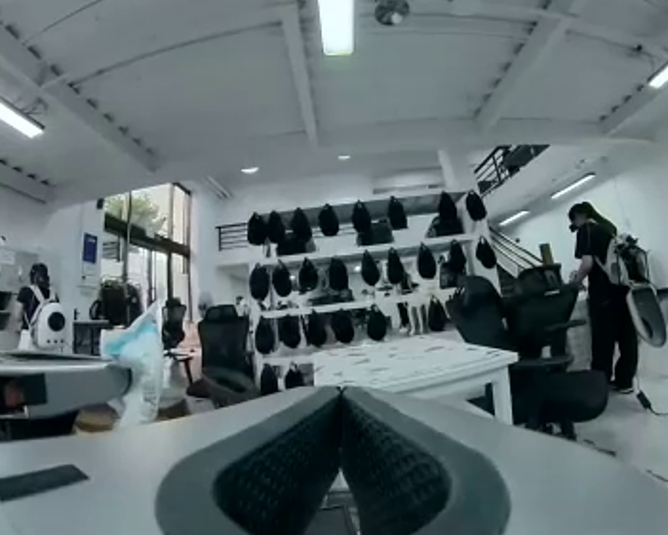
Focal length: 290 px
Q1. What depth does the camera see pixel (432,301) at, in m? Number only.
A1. 2.15

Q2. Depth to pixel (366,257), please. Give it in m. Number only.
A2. 2.21

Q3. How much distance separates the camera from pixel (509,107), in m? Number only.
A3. 2.63

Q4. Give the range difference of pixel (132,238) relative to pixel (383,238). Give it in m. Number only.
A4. 3.05

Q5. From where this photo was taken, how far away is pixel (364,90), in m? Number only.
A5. 2.39

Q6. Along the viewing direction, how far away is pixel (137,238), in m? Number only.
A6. 5.64

